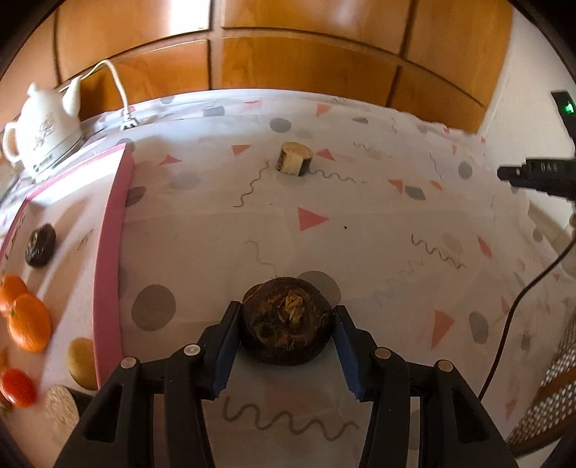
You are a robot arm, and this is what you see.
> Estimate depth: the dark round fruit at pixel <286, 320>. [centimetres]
about 9.8 cm
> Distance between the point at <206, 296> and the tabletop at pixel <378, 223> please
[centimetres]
about 15.5 cm
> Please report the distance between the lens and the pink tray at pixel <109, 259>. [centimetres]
about 11.1 cm
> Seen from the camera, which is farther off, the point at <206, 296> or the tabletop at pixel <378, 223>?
the tabletop at pixel <378, 223>
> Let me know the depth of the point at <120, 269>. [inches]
about 5.0 in
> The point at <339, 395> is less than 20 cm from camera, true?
yes
